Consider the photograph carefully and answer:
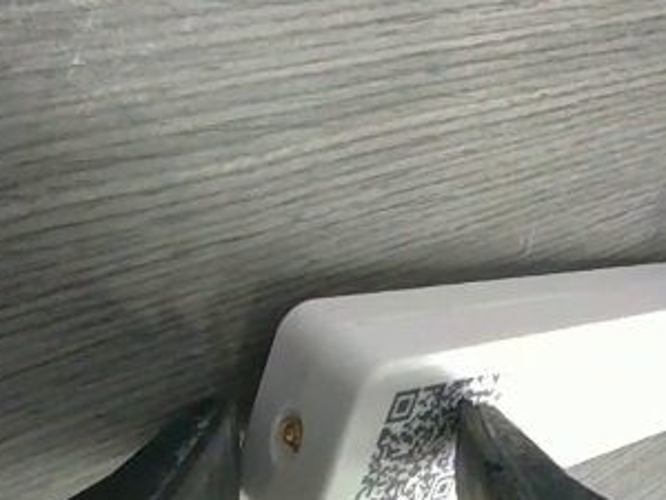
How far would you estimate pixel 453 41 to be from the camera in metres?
0.15

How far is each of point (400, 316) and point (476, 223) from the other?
32 millimetres

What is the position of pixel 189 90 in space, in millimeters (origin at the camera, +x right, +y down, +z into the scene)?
(-18, -20, 121)

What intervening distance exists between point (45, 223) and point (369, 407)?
5.1 cm

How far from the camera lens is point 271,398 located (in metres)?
0.14

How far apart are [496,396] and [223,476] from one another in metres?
0.05

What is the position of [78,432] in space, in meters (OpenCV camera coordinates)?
(-0.035, 0.025, 0.134)

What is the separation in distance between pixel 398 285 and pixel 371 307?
0.060 feet

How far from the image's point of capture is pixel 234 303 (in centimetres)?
14.2

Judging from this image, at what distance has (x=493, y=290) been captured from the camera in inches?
6.66

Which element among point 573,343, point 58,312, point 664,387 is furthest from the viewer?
point 664,387

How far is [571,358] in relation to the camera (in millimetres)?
169

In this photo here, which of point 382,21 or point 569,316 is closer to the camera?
point 382,21

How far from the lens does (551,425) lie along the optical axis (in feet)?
0.58

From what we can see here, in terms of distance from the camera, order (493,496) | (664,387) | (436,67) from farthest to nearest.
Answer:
(664,387) > (436,67) > (493,496)

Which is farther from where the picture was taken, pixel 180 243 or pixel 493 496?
pixel 180 243

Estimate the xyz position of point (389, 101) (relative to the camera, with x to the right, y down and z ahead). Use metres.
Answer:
(0.009, -0.022, 0.144)

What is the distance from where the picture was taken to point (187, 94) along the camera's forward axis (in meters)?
0.12

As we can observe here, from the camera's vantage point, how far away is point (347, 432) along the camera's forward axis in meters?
0.14

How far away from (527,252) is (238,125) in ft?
0.26

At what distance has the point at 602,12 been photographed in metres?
0.17

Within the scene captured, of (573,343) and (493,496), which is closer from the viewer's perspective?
(493,496)

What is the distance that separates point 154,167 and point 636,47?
101mm
